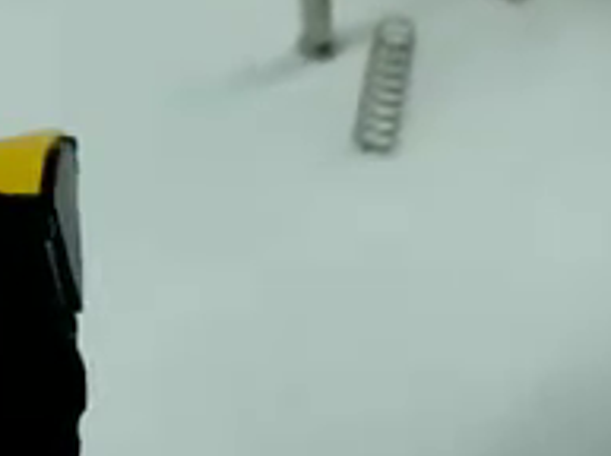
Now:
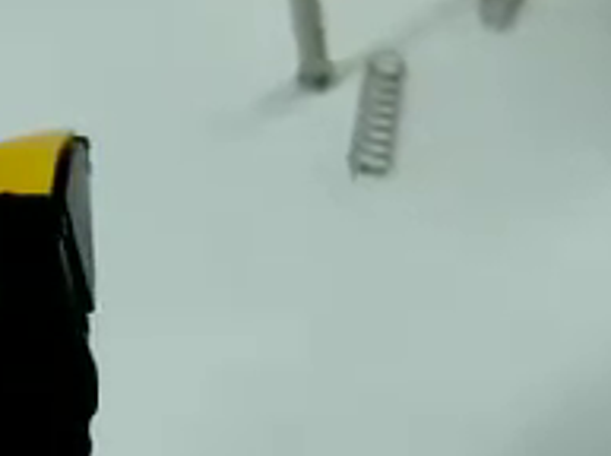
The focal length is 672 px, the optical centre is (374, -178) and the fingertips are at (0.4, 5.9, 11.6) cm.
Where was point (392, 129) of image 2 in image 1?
[398, 104]
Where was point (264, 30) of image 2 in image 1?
out of view
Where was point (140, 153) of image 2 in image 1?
[132, 124]
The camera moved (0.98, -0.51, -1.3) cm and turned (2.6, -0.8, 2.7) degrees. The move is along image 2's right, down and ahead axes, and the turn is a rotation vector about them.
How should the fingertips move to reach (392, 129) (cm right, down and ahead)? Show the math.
Same point in image 1: (398, 104)
Lens distortion: large, but it mostly cancels out here
Corrected for the turn = (398, 104) rotated by (-2.6, 0.8, -2.7) degrees = (422, 139)
Parallax in x = 422 − 392 = 30 px
Pixels from centre = 422 − 374 = 48 px
Depth = (focal length × move right − pixels from centre × move ahead) / parallax = (672 × 0.98 − 48 × (-1.3)) / 30 = (658.56 − (-62.4)) / 30 = 720.96 / 30 = 24.0 cm
Right of the camera ≈ 0.7 cm
Down from the camera ≈ 11.8 cm
Offset = (right, down, depth) − fingertips = (0.7, 11.8, 24.0) − (0.4, 5.9, 11.6) = (0.3, 5.9, 12.4) cm
If I closed now, would that point be between the fingertips? no
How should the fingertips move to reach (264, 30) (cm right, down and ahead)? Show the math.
Same point in image 1: out of view, so can't triangulate
Estimated depth ≈ 28.9 cm
Right of the camera ≈ -5.0 cm
Down from the camera ≈ 9.3 cm
Offset = (right, down, depth) − fingertips = (-5.0, 9.3, 28.9) − (0.4, 5.9, 11.6) = (-5.4, 3.4, 17.3) cm
If I closed now, would that point be between the fingertips? no
